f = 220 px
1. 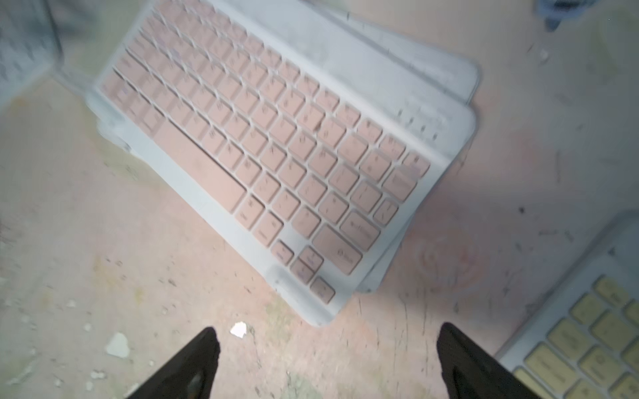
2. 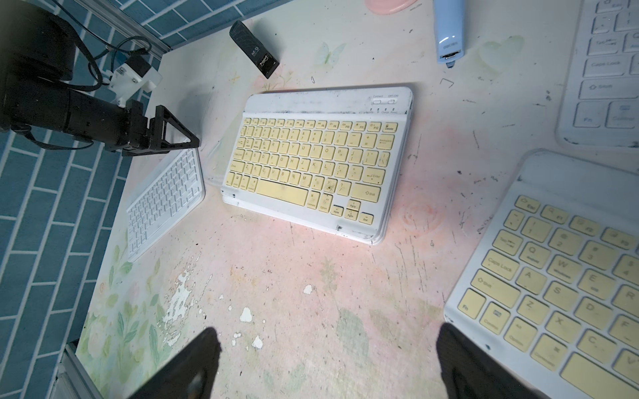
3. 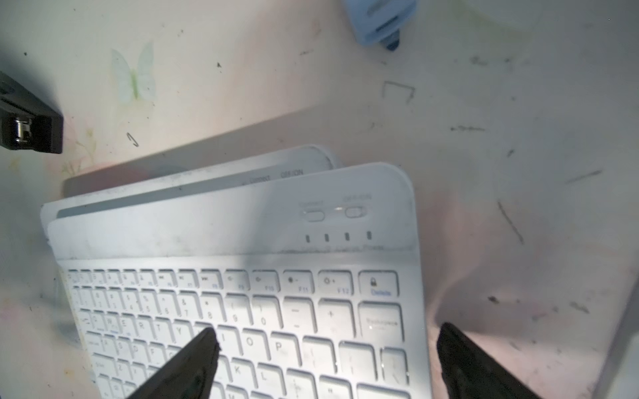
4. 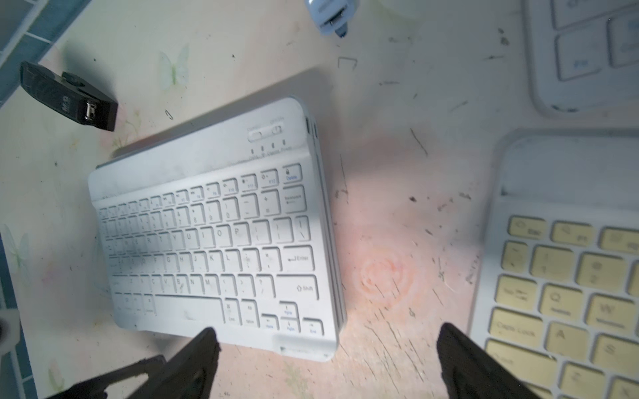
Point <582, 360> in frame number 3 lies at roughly 8.5 centimeters from the camera.
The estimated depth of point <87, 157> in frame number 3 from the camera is 17.6 centimeters.
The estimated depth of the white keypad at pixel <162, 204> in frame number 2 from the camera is 44.7 centimeters.
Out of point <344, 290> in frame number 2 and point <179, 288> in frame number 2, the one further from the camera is point <179, 288> in frame number 2.
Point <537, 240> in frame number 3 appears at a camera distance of 8.4 centimeters.
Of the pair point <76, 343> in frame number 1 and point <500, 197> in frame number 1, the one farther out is point <76, 343> in frame number 1.
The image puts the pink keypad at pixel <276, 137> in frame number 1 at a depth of 15.6 centimeters.
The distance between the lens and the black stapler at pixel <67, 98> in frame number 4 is 21.4 centimeters.
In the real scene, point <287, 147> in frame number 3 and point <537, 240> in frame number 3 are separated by 11.0 centimeters, point to point.
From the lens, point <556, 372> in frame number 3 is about 8.8 centimeters away.
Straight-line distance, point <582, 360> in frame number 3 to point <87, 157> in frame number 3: 31.1 centimeters.
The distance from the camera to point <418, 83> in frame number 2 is 24.3 centimeters.
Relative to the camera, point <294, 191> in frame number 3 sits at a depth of 8.8 centimeters.
